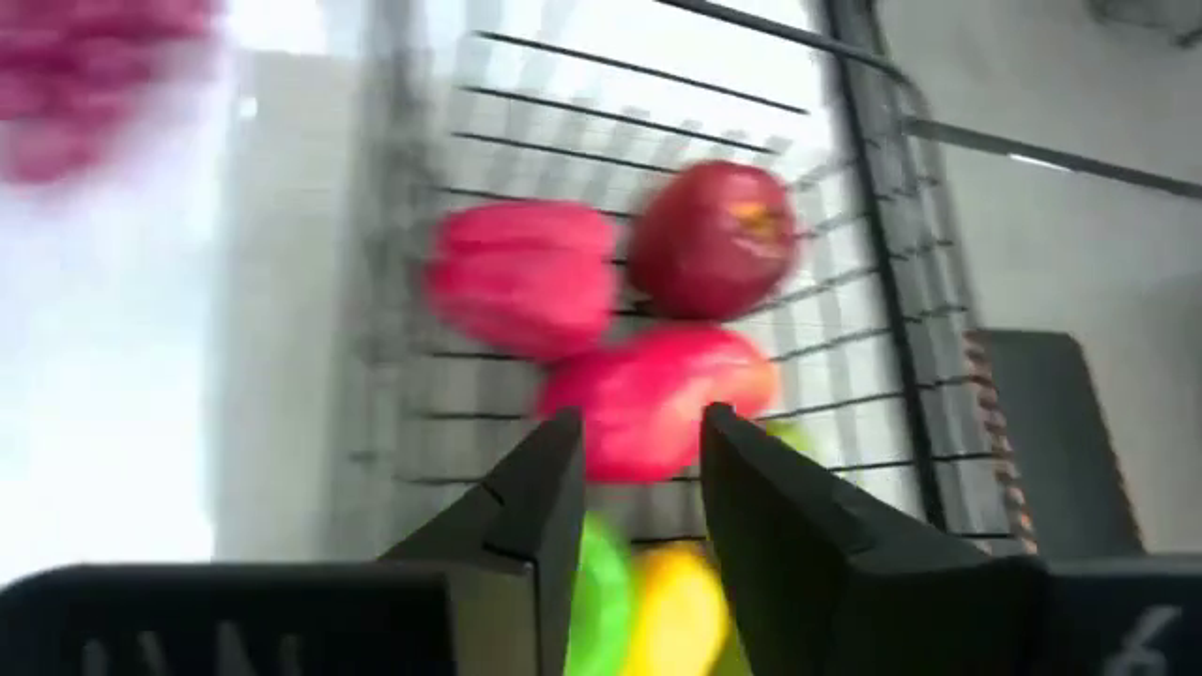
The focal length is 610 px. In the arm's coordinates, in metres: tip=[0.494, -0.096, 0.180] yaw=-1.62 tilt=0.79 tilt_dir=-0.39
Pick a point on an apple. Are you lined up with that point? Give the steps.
Apple: at (714, 233)
Going straight down, the gripper lands at: (488, 521)
Error right in the picture ≈ 0.073 m
Error up in the picture ≈ 0.111 m
Picture right, in the arm's axes = (cos(yaw), sin(yaw)) = (cos(-1.62), sin(-1.62)) = (-0.049, -0.999)
Picture up, in the arm's axes = (-sin(yaw), cos(yaw)) = (0.999, -0.049)
Move = error right × picture right + error up × picture up = 0.073 × (-0.049, -0.999) + 0.111 × (0.999, -0.049) = (0.107, -0.078) m
Target = tip + move = (0.494, -0.096) + (0.107, -0.078) = (0.601, -0.174) m
Distance to move = √(0.107² + (-0.078)²) = 0.132 m
Lined up (within 0.02 m)? 0.132 ≥ 0.02, so no
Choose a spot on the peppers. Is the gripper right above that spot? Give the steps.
Peppers: at (521, 275)
Going straight down, the gripper lands at: (488, 521)
Error right in the picture ≈ -0.004 m
Error up in the picture ≈ 0.087 m
Picture right, in the arm's axes = (cos(yaw), sin(yaw)) = (cos(-1.62), sin(-1.62)) = (-0.049, -0.999)
Picture up, in the arm's axes = (-sin(yaw), cos(yaw)) = (0.999, -0.049)
Move = error right × picture right + error up × picture up = -0.004 × (-0.049, -0.999) + 0.087 × (0.999, -0.049) = (0.087, 0.000) m
Target = tip + move = (0.494, -0.096) + (0.087, 0.000) = (0.581, -0.096) m
Distance to move = √(0.087² + 0.000²) = 0.087 m
Lined up (within 0.02 m)? 0.087 ≥ 0.02, so no
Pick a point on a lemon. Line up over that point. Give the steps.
Lemon: at (675, 614)
Going straight down, the gripper lands at: (488, 521)
Error right in the picture ≈ 0.067 m
Error up in the picture ≈ -0.037 m
Picture right, in the arm's axes = (cos(yaw), sin(yaw)) = (cos(-1.62), sin(-1.62)) = (-0.049, -0.999)
Picture up, in the arm's axes = (-sin(yaw), cos(yaw)) = (0.999, -0.049)
Move = error right × picture right + error up × picture up = 0.067 × (-0.049, -0.999) + (-0.037) × (0.999, -0.049) = (-0.040, -0.065) m
Target = tip + move = (0.494, -0.096) + (-0.040, -0.065) = (0.454, -0.161) m
Distance to move = √((-0.040)² + (-0.065)²) = 0.076 m
Lined up before moving (within 0.02 m)? 0.076 ≥ 0.02, so no
